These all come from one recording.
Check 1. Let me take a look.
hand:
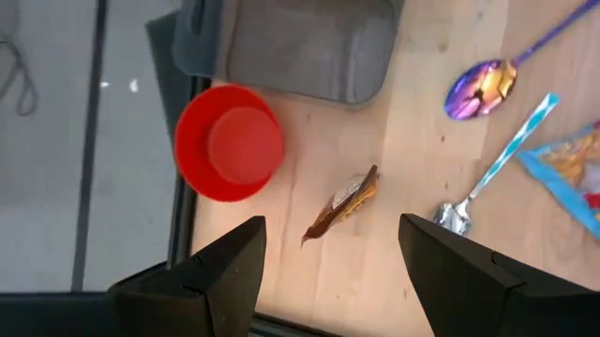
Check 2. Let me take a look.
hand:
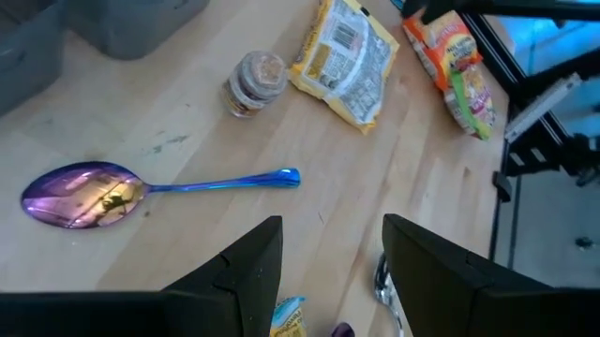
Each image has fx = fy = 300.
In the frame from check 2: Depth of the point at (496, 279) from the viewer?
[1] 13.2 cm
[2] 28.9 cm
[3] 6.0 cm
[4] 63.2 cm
3

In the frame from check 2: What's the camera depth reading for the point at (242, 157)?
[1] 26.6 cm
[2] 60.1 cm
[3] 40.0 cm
1

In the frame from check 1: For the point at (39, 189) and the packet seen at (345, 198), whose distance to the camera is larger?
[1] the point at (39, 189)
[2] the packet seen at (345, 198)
1

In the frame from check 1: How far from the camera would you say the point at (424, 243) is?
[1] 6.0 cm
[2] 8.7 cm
2

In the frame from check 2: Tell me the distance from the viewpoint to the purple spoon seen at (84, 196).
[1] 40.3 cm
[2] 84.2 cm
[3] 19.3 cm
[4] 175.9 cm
3

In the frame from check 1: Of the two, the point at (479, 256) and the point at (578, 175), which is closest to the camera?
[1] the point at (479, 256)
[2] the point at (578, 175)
1

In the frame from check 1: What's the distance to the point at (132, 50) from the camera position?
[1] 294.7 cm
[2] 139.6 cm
2

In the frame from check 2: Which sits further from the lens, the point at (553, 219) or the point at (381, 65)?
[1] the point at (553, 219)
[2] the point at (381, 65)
1

